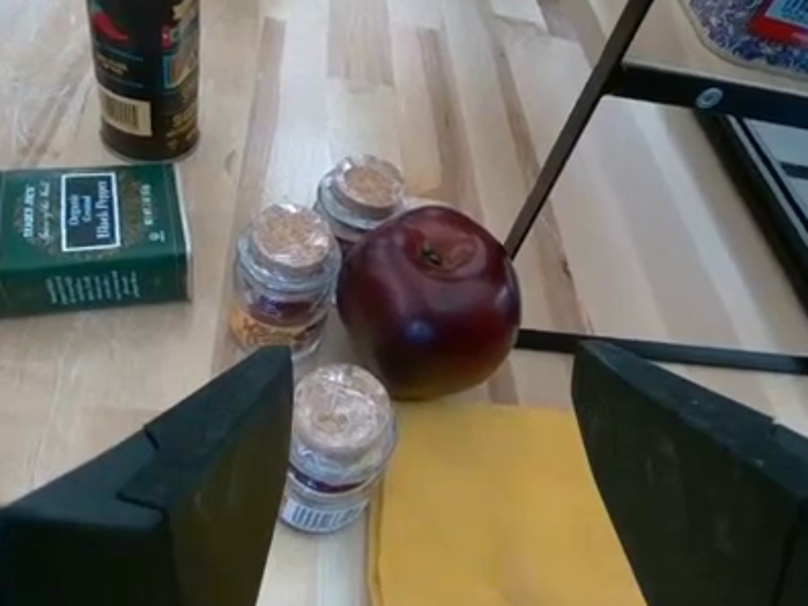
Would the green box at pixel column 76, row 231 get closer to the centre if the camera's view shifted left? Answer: yes
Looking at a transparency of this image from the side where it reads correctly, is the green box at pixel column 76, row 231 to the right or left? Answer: left
